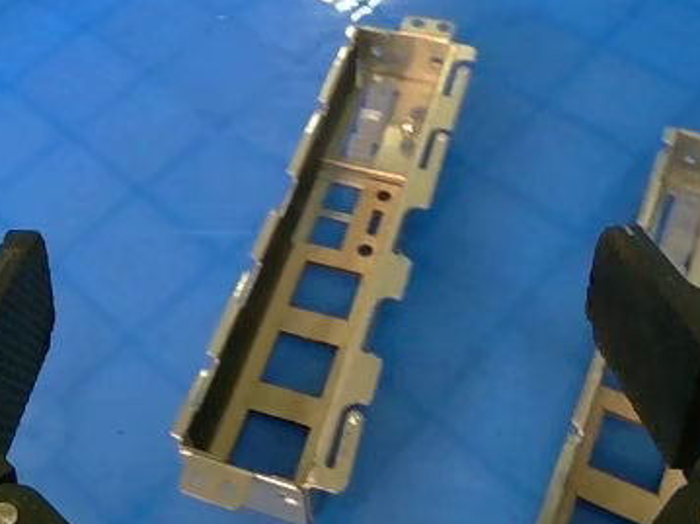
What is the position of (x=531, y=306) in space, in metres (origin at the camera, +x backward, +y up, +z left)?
(-0.212, -0.011, -0.043)

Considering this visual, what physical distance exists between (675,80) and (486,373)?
0.113 m

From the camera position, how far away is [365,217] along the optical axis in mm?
216

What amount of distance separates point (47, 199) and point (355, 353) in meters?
0.111

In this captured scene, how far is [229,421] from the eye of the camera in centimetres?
19.1

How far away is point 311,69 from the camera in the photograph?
0.261m

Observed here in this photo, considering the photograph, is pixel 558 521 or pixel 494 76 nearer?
pixel 558 521

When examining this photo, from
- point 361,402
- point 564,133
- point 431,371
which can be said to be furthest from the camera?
point 564,133

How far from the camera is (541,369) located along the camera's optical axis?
0.664 feet

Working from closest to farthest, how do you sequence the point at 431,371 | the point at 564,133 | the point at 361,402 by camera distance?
1. the point at 361,402
2. the point at 431,371
3. the point at 564,133

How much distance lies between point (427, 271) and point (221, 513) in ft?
0.255

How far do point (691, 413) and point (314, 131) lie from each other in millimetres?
117

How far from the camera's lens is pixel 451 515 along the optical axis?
0.602 ft

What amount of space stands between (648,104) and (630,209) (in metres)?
0.039

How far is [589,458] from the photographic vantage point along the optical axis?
0.614ft

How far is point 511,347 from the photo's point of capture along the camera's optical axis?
205mm

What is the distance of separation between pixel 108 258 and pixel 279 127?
0.064 meters

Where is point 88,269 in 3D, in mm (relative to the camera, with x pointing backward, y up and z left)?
(-221, -2, 70)

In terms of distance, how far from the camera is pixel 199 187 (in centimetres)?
23.6

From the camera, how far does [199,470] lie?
0.563ft

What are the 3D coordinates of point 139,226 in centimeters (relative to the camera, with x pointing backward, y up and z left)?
(-22.8, 1.0, 5.8)

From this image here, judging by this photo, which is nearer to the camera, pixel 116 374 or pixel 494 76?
pixel 116 374

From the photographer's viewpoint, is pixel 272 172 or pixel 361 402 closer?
pixel 361 402
